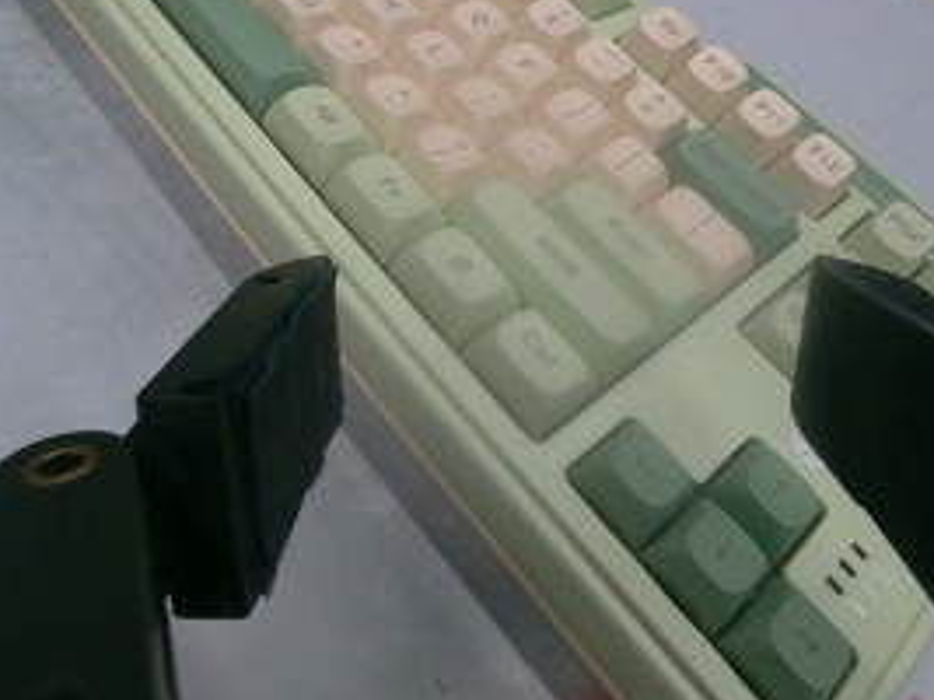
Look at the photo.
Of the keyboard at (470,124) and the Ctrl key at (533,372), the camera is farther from the keyboard.
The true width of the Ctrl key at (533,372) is 0.8in.
